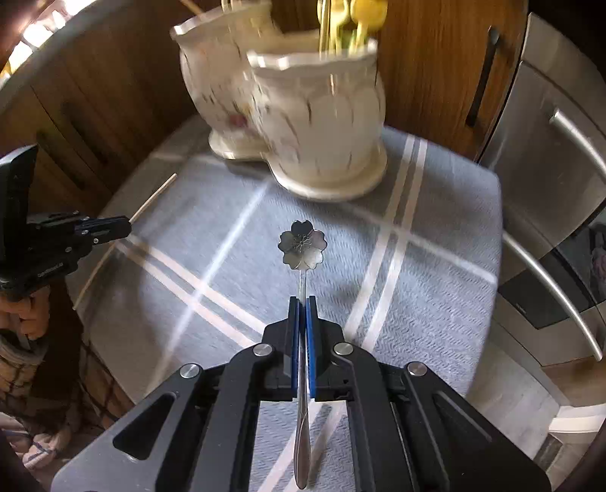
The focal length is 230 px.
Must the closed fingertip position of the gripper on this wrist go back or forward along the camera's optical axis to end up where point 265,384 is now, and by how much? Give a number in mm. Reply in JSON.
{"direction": "back", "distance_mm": 63}

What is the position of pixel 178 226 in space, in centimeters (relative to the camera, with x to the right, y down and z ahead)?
(-11.4, -2.0, 19.8)

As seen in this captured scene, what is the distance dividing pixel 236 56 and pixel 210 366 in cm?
21.4

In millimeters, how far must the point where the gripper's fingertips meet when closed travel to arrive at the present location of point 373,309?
50

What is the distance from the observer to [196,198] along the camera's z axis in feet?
0.69

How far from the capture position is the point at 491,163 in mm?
230

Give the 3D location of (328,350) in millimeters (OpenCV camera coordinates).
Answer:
(11, 38, 80)

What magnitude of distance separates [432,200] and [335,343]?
15.6 cm

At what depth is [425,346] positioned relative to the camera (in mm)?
128

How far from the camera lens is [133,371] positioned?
0.14m

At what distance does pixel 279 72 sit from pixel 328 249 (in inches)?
4.80

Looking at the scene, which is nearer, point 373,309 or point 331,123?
point 331,123

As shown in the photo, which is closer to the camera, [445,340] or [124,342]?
[445,340]

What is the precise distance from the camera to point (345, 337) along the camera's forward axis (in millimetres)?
140

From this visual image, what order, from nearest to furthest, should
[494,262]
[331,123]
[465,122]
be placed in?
[331,123] < [494,262] < [465,122]

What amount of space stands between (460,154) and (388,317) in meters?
0.29

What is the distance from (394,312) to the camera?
14.2 cm

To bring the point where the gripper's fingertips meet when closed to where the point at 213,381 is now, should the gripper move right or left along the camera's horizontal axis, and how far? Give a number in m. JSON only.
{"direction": "left", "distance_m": 0.031}

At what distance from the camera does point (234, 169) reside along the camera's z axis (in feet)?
0.72

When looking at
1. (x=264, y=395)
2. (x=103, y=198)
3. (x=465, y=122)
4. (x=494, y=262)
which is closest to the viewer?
(x=264, y=395)

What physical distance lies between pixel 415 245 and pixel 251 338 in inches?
5.35

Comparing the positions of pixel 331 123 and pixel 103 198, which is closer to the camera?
pixel 331 123

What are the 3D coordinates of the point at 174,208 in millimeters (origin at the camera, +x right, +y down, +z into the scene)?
(-127, -40, 209)

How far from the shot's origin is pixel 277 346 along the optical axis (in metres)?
0.08

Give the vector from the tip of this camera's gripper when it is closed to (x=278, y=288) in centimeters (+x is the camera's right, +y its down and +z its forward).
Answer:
(-1.6, -0.8, 3.2)

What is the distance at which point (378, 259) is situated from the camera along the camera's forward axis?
0.525 ft

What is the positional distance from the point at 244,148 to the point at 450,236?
193mm
